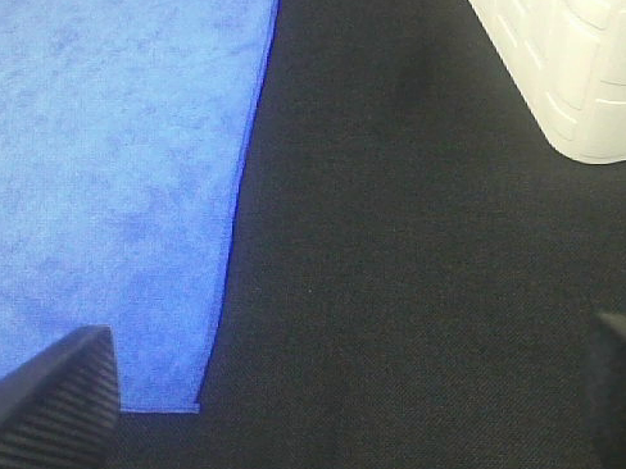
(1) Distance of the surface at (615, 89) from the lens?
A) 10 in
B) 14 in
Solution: B)
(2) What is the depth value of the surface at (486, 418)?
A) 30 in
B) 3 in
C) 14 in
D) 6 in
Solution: C)
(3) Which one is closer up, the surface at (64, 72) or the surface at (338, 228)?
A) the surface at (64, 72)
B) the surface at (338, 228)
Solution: B)
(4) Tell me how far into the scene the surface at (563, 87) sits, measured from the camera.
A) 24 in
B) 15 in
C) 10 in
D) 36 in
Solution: B)
